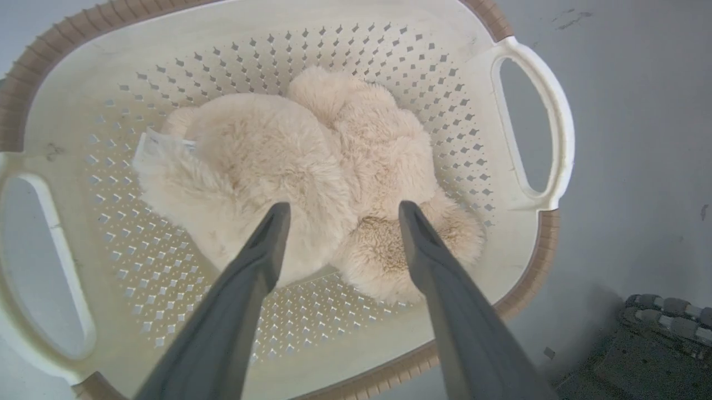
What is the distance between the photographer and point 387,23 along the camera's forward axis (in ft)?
0.64

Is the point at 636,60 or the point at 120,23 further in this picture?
the point at 636,60

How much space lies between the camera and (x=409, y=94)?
26.7cm

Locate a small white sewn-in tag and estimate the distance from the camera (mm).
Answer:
(153, 147), 127 mm

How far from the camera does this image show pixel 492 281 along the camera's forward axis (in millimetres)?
190

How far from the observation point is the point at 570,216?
369 mm

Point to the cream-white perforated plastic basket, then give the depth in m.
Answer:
(334, 19), 0.182 m

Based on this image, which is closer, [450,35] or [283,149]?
[283,149]

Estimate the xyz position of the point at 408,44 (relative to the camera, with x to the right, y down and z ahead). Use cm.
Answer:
(4.5, -12.1, 21.5)

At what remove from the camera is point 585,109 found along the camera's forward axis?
370 millimetres

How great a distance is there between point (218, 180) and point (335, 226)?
77 millimetres

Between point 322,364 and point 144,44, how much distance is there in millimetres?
221

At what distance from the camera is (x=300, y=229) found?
16.6 cm

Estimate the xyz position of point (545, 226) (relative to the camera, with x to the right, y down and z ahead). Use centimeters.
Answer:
(12.8, 2.2, 17.7)

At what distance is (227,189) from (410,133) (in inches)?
5.22

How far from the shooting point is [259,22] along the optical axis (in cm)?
16.8

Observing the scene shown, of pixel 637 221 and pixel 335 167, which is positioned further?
pixel 637 221

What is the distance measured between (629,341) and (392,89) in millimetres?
471

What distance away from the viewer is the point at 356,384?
15.4 cm
